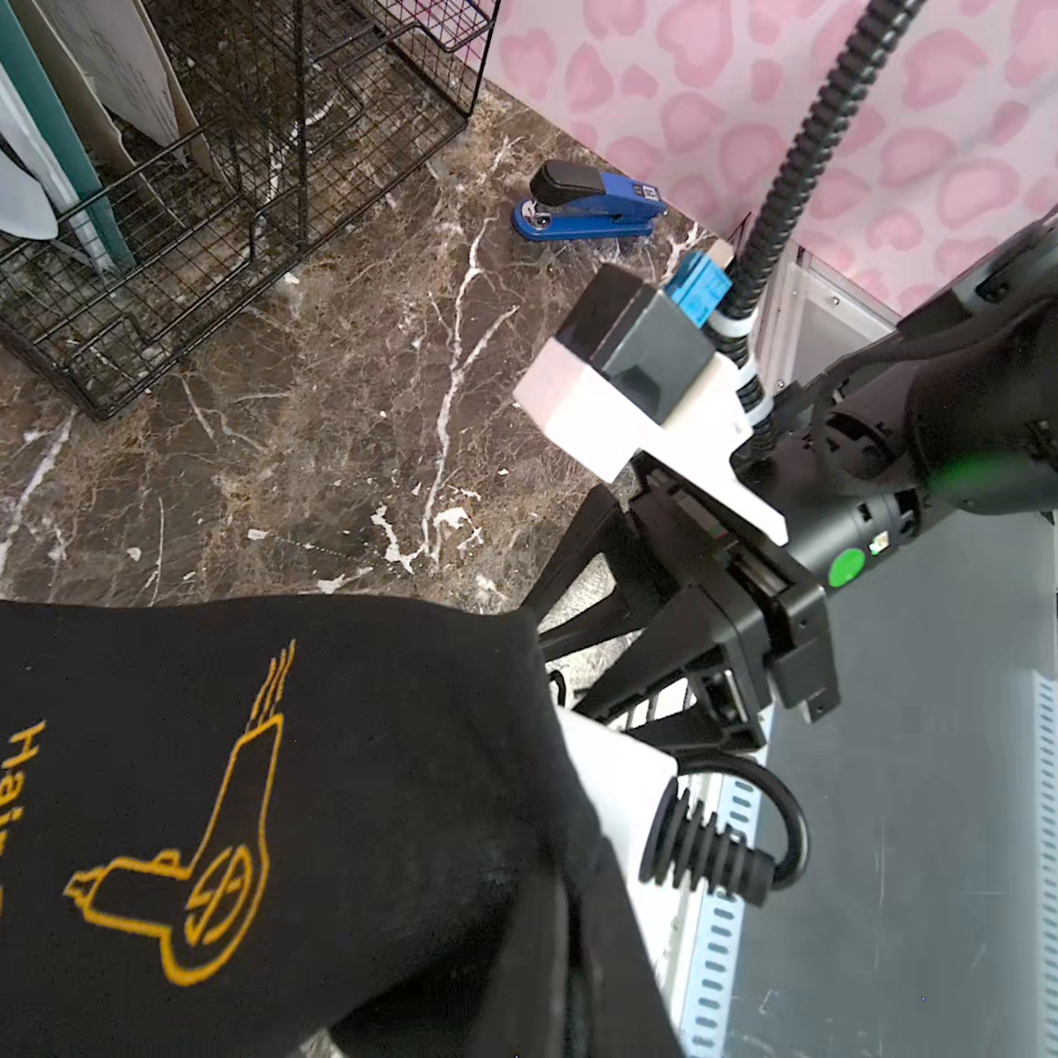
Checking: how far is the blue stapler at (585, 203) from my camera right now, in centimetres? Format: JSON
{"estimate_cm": 53.9}
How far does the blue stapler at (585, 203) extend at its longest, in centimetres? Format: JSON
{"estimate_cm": 14.0}
